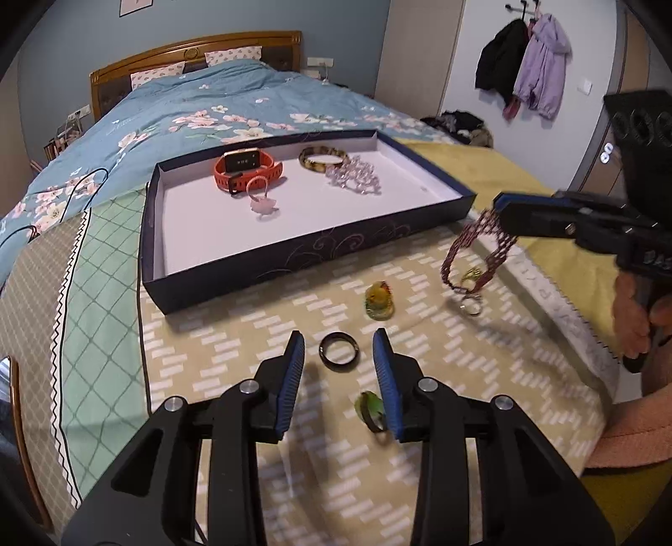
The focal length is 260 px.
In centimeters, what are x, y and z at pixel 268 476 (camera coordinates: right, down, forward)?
(-3.3, 9.7, 9.0)

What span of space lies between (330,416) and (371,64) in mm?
2865

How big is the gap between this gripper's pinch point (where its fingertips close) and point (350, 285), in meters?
0.05

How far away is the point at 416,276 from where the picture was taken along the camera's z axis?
0.19 metres

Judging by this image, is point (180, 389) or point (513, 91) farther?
point (513, 91)

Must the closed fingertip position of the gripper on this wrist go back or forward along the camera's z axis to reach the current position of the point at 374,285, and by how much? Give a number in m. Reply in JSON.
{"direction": "forward", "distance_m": 0.036}

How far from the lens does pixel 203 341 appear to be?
134 millimetres

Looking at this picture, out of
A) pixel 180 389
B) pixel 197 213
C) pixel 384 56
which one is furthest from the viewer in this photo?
pixel 384 56

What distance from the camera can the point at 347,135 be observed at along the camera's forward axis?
0.32 m

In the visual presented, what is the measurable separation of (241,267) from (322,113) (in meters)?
0.89

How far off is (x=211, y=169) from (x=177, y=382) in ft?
0.76

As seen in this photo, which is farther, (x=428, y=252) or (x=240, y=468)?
(x=428, y=252)

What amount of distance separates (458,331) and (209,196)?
0.25 metres

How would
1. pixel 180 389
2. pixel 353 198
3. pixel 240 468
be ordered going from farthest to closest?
1. pixel 353 198
2. pixel 180 389
3. pixel 240 468

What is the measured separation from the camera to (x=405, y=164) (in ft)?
1.02

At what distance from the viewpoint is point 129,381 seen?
0.342 feet

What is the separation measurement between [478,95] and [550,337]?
1.92 metres

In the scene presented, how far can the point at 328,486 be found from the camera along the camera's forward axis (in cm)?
9.0

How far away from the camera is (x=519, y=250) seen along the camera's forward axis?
232 millimetres

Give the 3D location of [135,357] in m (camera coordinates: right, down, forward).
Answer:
(-0.124, 0.053, 0.115)

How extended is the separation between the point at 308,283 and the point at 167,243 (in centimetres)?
12.5

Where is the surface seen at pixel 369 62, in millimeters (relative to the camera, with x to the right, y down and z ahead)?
(316, -2087, 1950)

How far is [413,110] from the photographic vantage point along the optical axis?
6.247 feet

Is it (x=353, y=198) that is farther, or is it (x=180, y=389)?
(x=353, y=198)

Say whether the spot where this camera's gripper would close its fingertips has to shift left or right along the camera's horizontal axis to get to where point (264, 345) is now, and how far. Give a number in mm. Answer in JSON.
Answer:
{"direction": "left", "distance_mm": 42}

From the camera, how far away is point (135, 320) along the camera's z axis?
0.431ft

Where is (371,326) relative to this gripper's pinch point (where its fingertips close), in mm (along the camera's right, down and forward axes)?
(21, 0, 26)
